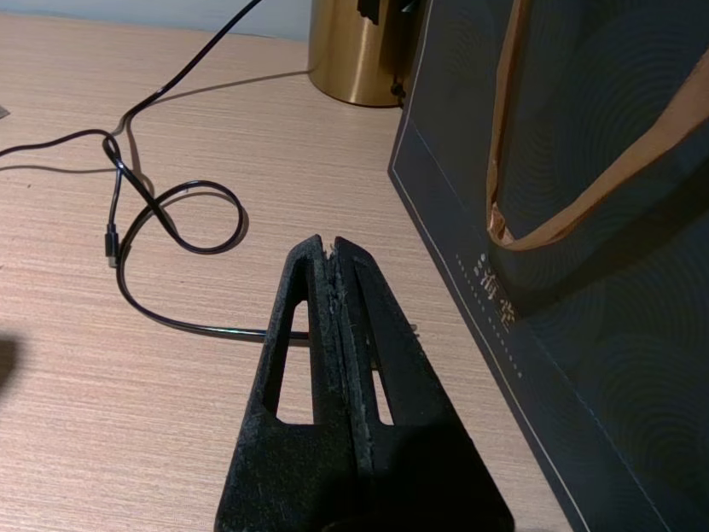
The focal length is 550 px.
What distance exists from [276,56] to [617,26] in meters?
0.414

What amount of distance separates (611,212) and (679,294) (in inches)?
1.69

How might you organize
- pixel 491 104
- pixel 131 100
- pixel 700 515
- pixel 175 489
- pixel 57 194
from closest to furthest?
pixel 700 515
pixel 175 489
pixel 491 104
pixel 57 194
pixel 131 100

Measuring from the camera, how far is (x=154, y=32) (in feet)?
1.875

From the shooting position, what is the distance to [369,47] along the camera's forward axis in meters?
0.488

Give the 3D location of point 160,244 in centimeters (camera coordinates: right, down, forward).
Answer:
(-13.6, -1.5, 37.2)

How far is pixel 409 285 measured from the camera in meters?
0.384

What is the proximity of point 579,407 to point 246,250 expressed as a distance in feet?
0.733

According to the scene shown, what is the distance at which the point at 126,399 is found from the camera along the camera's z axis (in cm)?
29.0

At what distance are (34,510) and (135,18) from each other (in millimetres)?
520

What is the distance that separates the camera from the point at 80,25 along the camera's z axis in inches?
22.11

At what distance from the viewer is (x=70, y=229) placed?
0.368 m

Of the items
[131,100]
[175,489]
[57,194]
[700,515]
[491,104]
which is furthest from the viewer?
[131,100]

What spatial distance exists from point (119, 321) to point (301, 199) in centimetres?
16.8

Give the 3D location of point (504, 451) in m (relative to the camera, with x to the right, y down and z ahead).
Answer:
(0.082, 0.102, 0.314)

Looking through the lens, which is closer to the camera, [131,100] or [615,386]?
[615,386]

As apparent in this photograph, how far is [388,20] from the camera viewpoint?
46.7 cm

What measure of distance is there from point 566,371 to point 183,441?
7.75 inches

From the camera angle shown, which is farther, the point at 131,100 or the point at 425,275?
the point at 131,100

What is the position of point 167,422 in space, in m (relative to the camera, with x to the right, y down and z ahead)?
(-0.100, 0.084, 0.284)

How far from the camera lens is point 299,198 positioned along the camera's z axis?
0.426 metres

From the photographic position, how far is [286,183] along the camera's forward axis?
43.5 centimetres

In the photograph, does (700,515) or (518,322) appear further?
(518,322)
